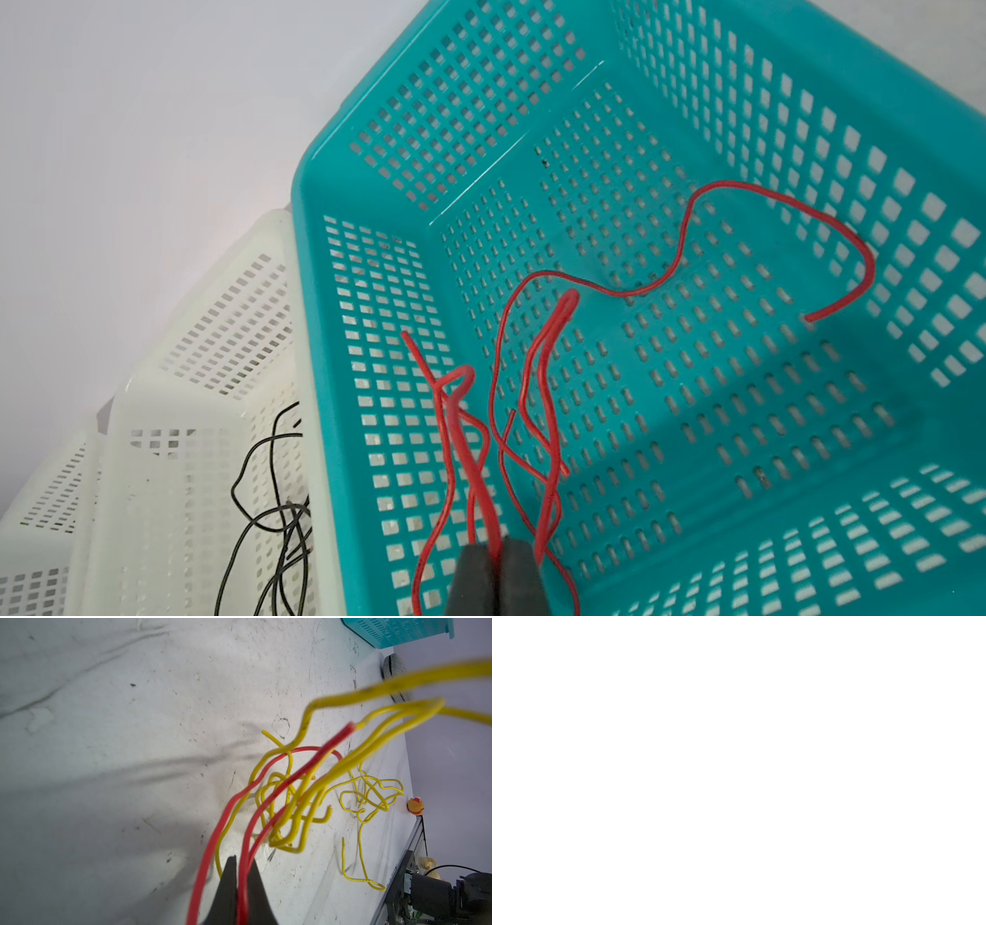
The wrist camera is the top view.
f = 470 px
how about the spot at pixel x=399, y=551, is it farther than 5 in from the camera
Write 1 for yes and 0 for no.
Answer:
1
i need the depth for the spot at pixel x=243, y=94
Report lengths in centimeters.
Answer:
about 31.4 cm
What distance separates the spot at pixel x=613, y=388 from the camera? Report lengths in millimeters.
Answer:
about 266 mm
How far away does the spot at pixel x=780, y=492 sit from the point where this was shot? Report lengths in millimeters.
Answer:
about 209 mm
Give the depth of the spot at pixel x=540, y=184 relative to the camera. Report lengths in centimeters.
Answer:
about 34.1 cm
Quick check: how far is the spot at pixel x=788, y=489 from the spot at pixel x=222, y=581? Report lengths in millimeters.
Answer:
about 403 mm
